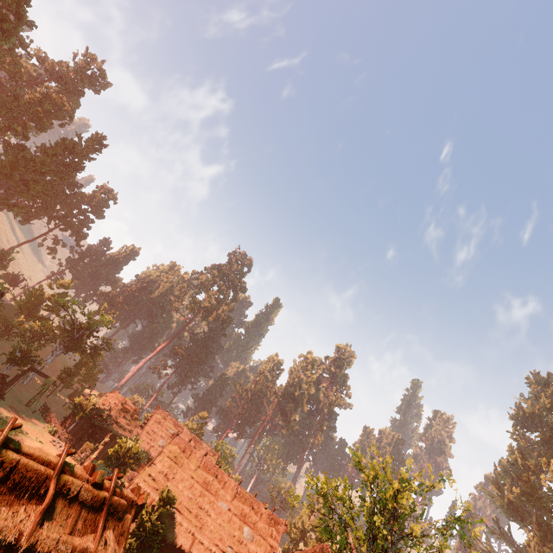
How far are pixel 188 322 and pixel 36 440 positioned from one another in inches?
2086

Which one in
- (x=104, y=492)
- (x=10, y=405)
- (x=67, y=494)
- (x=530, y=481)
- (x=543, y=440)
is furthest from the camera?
(x=543, y=440)

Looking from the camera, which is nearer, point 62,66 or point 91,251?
point 62,66

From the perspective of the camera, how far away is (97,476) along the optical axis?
8.39m

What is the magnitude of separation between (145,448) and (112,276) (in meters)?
54.5

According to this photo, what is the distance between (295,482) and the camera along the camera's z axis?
75.6 m

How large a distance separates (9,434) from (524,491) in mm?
92114

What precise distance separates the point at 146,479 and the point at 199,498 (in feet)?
14.7

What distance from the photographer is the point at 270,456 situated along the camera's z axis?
7319cm

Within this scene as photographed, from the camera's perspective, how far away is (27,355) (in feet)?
104

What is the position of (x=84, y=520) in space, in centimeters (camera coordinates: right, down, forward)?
(-545, 692, 784)

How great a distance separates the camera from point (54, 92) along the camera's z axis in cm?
5397

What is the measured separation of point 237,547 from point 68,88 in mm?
75476

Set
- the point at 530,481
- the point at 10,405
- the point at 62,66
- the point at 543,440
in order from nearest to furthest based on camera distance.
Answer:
the point at 10,405 → the point at 62,66 → the point at 530,481 → the point at 543,440

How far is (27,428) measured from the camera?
27.6 m

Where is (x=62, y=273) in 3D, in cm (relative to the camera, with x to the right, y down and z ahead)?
(-5346, -76, 6912)

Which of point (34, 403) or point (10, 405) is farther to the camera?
point (34, 403)

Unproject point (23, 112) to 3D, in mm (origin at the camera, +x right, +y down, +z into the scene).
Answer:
(-40790, -26426, 44625)

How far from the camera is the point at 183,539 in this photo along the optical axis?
64.4ft

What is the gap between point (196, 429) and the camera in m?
51.9

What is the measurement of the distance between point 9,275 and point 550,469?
112069 millimetres

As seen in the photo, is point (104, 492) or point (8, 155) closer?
point (104, 492)

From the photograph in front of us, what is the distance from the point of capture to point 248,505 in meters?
24.0
